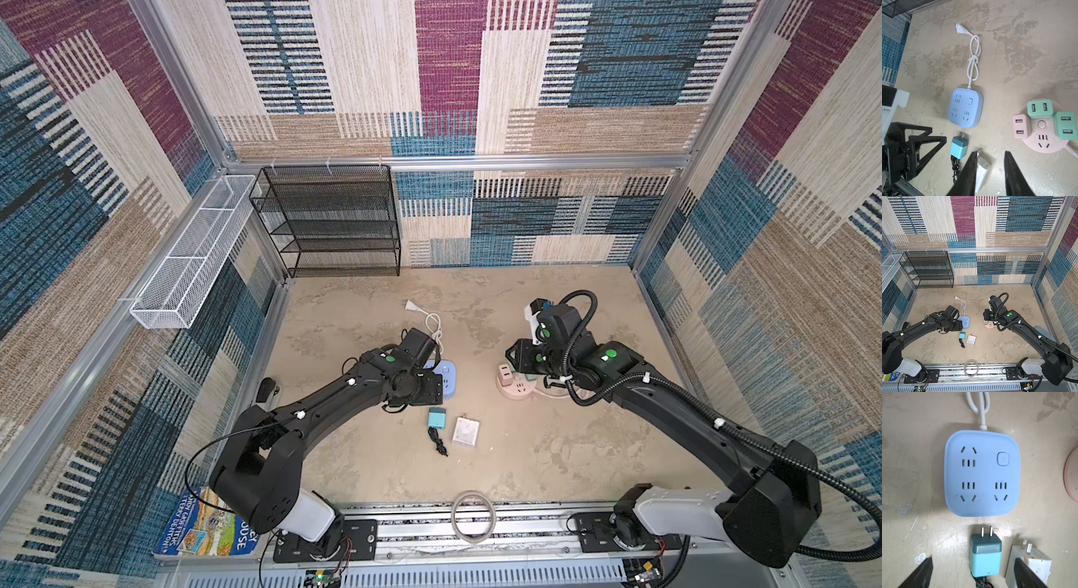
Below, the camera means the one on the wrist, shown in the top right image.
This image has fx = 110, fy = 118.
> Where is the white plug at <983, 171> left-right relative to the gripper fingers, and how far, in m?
Left by 0.02 metres.
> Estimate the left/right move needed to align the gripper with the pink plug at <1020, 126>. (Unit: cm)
Right by 5 centimetres.
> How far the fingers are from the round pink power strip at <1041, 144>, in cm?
Around 16 centimetres.
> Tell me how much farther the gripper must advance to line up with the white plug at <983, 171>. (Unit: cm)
Around 10 centimetres.
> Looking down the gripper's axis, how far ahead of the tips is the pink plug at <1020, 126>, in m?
Around 0.09 metres.
